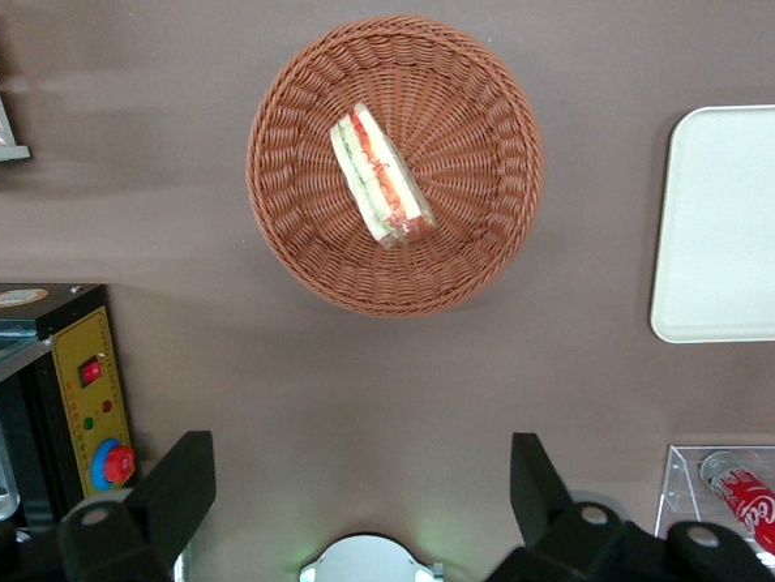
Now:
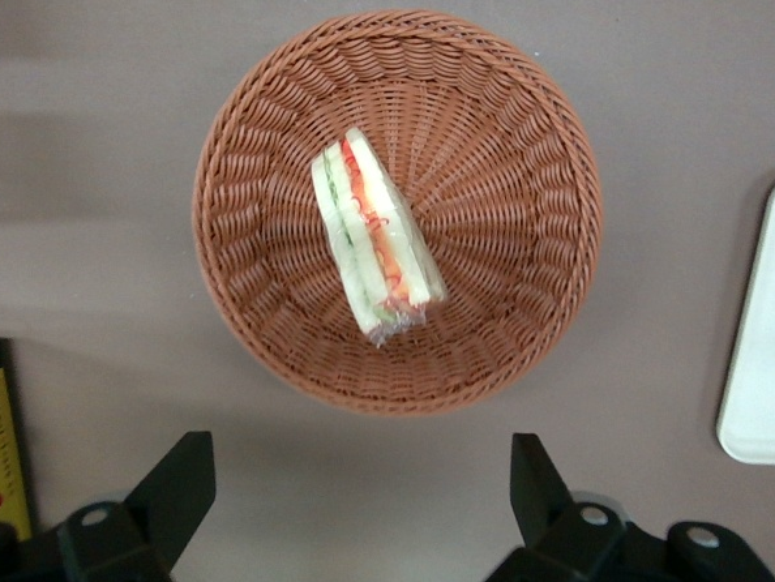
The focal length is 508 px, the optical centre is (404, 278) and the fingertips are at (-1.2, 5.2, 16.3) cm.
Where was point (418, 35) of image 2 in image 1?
[401, 33]
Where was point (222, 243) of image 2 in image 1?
[268, 194]
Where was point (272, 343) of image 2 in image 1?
[308, 268]
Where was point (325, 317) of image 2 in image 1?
[346, 249]
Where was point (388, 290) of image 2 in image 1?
[391, 210]
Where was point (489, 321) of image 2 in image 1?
[469, 243]
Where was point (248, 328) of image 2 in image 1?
[291, 256]
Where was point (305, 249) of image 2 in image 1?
[328, 198]
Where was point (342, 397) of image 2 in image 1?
[362, 304]
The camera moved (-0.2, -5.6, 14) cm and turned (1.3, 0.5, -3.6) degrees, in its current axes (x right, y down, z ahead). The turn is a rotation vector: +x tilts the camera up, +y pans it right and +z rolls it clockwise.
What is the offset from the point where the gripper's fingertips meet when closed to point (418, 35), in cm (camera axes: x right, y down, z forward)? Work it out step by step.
Same point in image 1: (401, 33)
Lens distortion: small
Without the rotation = (401, 33) rotated by (-1.3, -0.5, 3.6) degrees = (411, 47)
Shift in y = 47 - 35 = 12 px
Pixels from centre = 47 - 278 = -231 px
Depth = (focal length × move down - pixels from centre × move ahead) / shift = (508 × (-5.6) - (-231) × 14) / 12 = (-2844.8 - (-3234)) / 12 = 389.2 / 12 = 32.4 cm
Right of the camera = (x - centre x) × depth / focal length = (418 - 404) × 32.4 / 508 = 0.9 cm
Down from the camera = (y - centre y) × depth / focal length = (35 - 278) × 32.4 / 508 = -15.5 cm
From the fingertips = (right, down, depth) - fingertips = (0.9, -15.5, 32.4) - (-1.2, 5.2, 16.3) = (2.1, -20.7, 16.1) cm
Between the fingers? no
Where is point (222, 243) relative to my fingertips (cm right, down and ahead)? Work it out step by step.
Same point in image 1: (268, 194)
Lens distortion: small
Without the rotation = (268, 194) rotated by (-1.3, -0.5, 3.6) degrees = (269, 197)
Shift in x = 269 - 222 = 47 px
Pixels from centre = 269 - 404 = -135 px
Depth = (focal length × move right - pixels from centre × move ahead) / shift = (508 × (-0.2) - (-135) × 14) / 47 = (-101.6 - (-1890)) / 47 = 1788.4 / 47 = 38.1 cm
Right of the camera = (x - centre x) × depth / focal length = (222 - 404) × 38.1 / 508 = -13.7 cm
Down from the camera = (y - centre y) × depth / focal length = (243 - 278) × 38.1 / 508 = -2.6 cm
From the fingertips = (right, down, depth) - fingertips = (-13.7, -2.6, 38.1) - (-1.2, 5.2, 16.3) = (-12.5, -7.8, 21.8) cm
Between the fingers? no
